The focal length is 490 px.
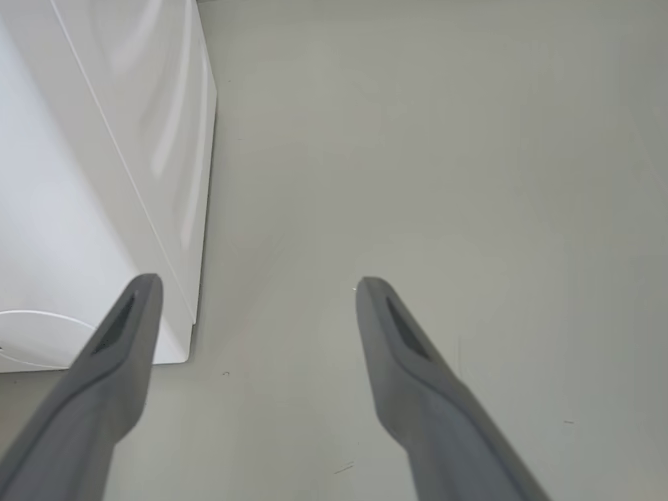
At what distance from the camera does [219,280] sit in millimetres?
491

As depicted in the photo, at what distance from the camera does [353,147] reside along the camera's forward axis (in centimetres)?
59.5

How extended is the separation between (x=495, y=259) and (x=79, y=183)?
1.272 feet

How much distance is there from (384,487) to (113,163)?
303 millimetres

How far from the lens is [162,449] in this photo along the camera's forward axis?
0.401 m

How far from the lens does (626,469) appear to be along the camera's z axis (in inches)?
15.55

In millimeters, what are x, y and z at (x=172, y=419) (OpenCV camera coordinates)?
(-137, 145, 414)

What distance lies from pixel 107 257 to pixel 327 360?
0.224 metres

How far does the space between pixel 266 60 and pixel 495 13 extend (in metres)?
0.347

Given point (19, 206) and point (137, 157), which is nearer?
point (19, 206)

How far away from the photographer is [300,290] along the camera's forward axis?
485 mm

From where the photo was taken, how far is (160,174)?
1.193 feet

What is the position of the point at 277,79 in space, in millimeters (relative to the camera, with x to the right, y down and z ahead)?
(-78, -244, 679)

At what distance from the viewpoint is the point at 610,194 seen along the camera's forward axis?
0.542 metres

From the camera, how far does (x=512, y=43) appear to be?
2.297 ft

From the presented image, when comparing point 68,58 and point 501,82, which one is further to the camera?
point 501,82

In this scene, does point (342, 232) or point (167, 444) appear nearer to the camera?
point (167, 444)

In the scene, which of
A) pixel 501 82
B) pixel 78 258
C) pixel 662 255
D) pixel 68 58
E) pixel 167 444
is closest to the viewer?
pixel 68 58

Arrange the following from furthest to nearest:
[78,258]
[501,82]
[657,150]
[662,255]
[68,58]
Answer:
1. [501,82]
2. [657,150]
3. [662,255]
4. [78,258]
5. [68,58]

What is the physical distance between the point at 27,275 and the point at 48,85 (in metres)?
0.147

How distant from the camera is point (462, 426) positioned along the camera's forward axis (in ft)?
0.245

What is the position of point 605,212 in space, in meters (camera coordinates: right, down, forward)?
(0.263, -0.039, 0.528)

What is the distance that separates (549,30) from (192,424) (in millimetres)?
688
